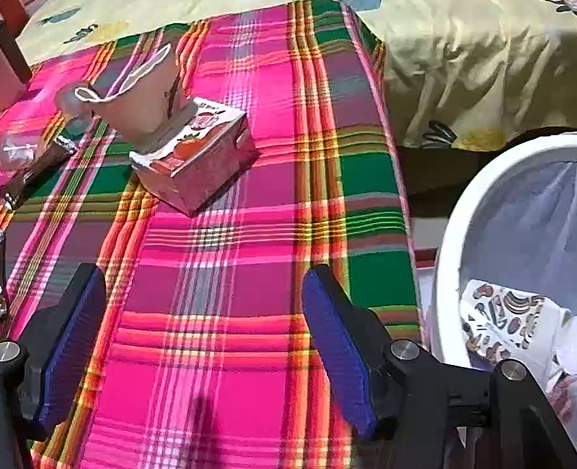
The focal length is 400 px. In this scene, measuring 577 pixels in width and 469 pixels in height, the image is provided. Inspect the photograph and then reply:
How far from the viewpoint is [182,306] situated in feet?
0.692

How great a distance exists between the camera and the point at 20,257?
0.249m

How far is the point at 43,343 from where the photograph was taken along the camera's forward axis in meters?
0.072

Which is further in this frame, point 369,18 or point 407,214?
point 369,18

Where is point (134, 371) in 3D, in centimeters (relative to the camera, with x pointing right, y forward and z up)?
(-7.6, 18.9, -7.4)

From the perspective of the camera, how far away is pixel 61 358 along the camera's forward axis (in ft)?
0.235

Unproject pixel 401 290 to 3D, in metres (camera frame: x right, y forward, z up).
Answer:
(0.059, 0.201, -0.030)

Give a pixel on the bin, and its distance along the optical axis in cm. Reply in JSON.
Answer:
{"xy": [461, 213], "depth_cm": 21.3}

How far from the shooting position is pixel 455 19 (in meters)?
0.517

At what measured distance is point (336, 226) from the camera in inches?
9.16

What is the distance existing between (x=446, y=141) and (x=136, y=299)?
57.5 centimetres

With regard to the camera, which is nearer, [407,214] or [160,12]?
[407,214]

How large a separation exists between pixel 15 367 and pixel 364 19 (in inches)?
24.61

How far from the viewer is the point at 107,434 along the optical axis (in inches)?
6.55

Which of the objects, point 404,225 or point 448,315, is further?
point 404,225

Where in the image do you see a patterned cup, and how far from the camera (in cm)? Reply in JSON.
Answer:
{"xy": [507, 321], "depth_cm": 20.3}

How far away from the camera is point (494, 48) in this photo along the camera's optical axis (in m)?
0.505

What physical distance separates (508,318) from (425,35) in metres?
0.456

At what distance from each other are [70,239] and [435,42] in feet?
1.757
